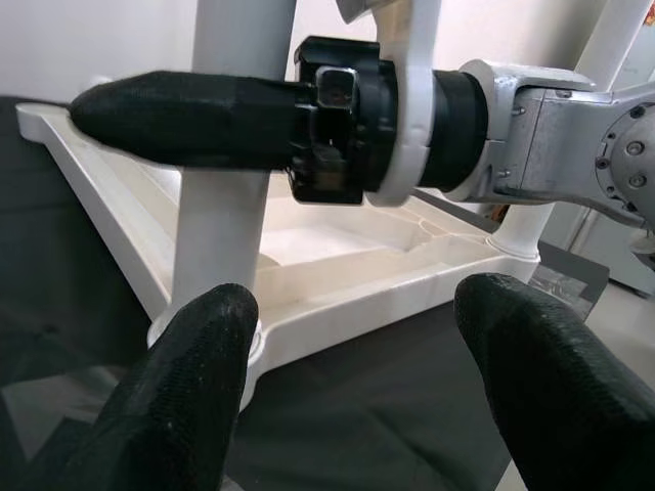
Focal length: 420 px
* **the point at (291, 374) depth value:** 0.248 m
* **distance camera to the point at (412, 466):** 0.211 m
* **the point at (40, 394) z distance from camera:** 0.198 m
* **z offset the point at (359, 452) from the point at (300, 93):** 0.081 m
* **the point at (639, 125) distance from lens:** 0.151 m
